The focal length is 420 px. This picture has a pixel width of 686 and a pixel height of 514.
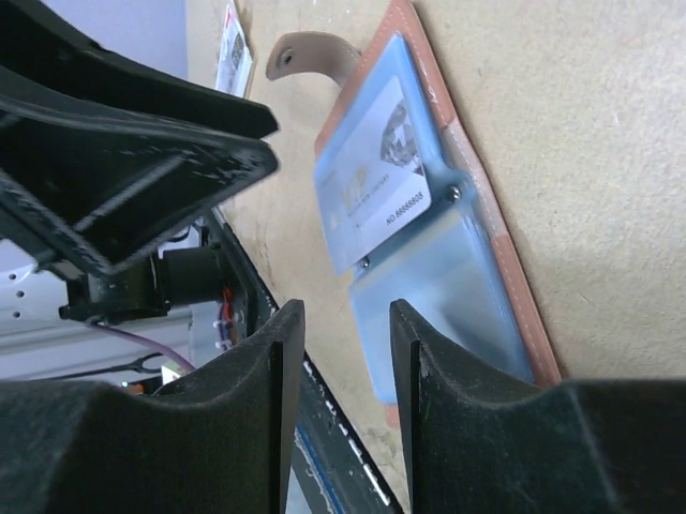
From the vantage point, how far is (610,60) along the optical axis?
10.1 centimetres

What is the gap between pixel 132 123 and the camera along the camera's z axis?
0.148 m

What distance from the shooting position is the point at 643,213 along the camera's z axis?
0.099 meters

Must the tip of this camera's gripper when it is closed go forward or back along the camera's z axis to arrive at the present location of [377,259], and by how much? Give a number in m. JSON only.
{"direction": "forward", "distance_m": 0.040}

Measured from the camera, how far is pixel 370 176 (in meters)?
0.177

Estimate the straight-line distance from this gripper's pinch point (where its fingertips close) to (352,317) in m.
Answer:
0.092

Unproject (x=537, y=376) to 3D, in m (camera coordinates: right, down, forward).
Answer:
(0.057, 0.034, 0.126)

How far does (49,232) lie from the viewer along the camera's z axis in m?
0.155

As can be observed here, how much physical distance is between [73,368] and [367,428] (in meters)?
0.931

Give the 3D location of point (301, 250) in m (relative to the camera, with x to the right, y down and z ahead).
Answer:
(-0.034, -0.009, 0.294)

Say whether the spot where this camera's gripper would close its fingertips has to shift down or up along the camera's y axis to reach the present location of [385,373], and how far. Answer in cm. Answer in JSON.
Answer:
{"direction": "down", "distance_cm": 3.5}

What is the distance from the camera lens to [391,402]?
0.196 metres

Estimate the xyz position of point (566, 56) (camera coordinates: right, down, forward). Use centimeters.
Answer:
(5.8, -5.5, 11.1)

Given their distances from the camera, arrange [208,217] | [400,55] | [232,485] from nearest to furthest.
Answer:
1. [232,485]
2. [400,55]
3. [208,217]

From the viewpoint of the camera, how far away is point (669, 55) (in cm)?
9.1

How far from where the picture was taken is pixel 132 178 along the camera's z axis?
161mm

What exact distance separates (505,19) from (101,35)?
59.6cm

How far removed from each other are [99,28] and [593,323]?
0.656 metres

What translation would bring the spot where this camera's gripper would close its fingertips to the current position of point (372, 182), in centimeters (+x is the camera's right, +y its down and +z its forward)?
(1.0, -4.9, 2.6)

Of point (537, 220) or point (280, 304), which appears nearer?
point (537, 220)

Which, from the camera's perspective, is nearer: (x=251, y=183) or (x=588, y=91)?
(x=588, y=91)

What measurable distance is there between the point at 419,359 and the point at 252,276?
1.095 ft

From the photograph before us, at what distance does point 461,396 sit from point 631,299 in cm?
6.8

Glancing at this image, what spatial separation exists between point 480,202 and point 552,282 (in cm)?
3.4

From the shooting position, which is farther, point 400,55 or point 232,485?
point 400,55

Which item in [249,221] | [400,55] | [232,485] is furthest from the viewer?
[249,221]

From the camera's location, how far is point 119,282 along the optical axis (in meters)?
0.387
